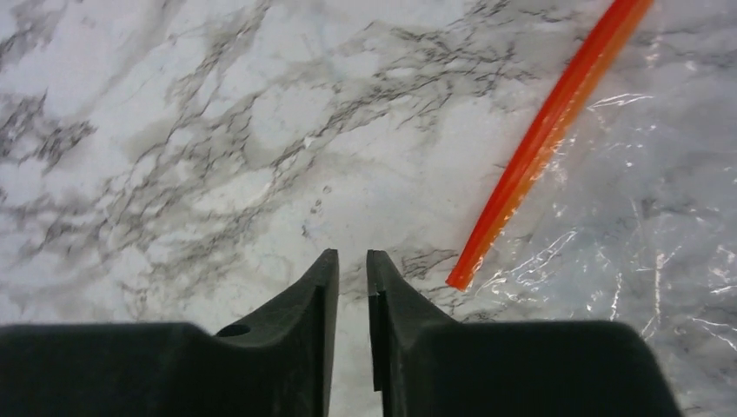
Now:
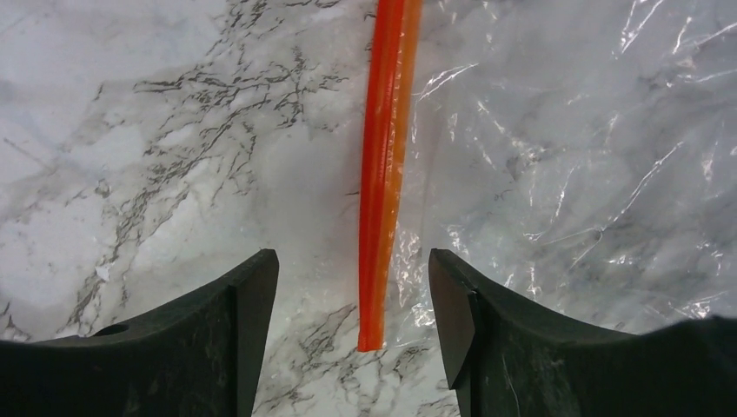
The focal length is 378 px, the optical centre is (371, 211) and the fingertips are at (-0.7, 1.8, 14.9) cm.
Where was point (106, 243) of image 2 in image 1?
[319, 123]
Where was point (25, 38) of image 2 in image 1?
out of view
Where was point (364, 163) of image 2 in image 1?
[520, 146]
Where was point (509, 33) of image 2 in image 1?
[697, 93]
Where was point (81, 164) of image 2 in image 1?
[334, 66]
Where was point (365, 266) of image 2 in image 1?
[478, 230]
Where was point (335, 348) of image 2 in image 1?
[425, 279]
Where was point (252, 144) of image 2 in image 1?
[446, 98]
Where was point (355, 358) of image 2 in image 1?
[436, 295]
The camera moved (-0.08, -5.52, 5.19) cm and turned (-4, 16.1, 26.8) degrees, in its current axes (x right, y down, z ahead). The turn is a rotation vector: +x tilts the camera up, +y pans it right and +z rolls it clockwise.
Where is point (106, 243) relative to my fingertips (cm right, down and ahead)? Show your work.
Match in image 1: (319, 123)
Lens distortion: small
Corrected for the turn = (319, 123) rotated by (4, -16.1, -26.8) degrees = (159, 149)
Shift in y = 149 - 243 = -94 px
Pixels from centre = 149 - 211 = -62 px
Depth = (focal length * move down - pixels from centre * move ahead) / shift = (378 * (-5.52) - (-62) * 5.19) / (-94) = (-2086.56 - (-321.78)) / (-94) = -1764.78 / (-94) = 18.8 cm
Right of the camera: about -13.4 cm
Down from the camera: about 1.6 cm
From the fingertips = (right, down, depth) - fingertips = (-13.4, 1.6, 18.8) - (-0.7, 1.8, 14.9) = (-12.7, -0.2, 3.9) cm
Between the fingers? no
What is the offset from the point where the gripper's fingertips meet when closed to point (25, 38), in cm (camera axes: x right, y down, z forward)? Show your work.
Match in image 1: out of view, so can't triangulate
Depth: about 16.2 cm
Right of the camera: about -15.0 cm
Down from the camera: about -7.5 cm
From the fingertips = (right, down, depth) - fingertips = (-15.0, -7.5, 16.2) - (-0.7, 1.8, 14.9) = (-14.3, -9.3, 1.3) cm
Between the fingers? no
